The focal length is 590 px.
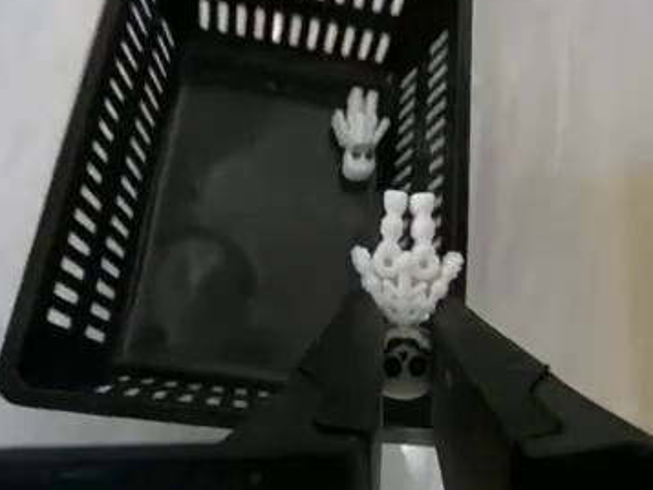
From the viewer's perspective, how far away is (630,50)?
26.6 cm

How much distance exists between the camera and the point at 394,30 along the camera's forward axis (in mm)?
219

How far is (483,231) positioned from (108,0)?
15.2 cm

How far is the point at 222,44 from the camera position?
230mm

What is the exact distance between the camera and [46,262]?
5.94 inches

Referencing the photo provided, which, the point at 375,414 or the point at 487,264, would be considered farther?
the point at 487,264

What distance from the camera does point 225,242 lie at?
0.21 m

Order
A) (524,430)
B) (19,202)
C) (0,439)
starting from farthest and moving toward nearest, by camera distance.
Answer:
(19,202)
(0,439)
(524,430)

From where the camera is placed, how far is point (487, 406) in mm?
72

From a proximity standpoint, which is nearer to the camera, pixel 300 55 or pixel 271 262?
pixel 271 262

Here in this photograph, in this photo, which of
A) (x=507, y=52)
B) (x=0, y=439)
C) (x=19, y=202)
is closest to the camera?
(x=0, y=439)

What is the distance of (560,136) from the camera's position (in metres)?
0.25

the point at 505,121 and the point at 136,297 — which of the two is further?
the point at 505,121

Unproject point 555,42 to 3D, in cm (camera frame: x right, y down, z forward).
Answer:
(10.4, -9.2, 26.1)

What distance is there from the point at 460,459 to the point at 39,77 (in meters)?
0.21

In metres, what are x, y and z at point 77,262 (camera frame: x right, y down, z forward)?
(-0.068, 0.005, 0.166)

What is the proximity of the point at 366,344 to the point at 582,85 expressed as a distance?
22.0 cm

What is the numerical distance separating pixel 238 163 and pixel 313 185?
2.9 cm

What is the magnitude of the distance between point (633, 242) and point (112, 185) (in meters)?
0.20

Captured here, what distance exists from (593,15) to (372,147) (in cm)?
14.0

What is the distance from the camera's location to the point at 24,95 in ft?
0.72

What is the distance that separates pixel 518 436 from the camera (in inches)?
2.50

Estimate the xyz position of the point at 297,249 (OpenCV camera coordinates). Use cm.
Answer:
(-1.0, 0.1, 21.1)
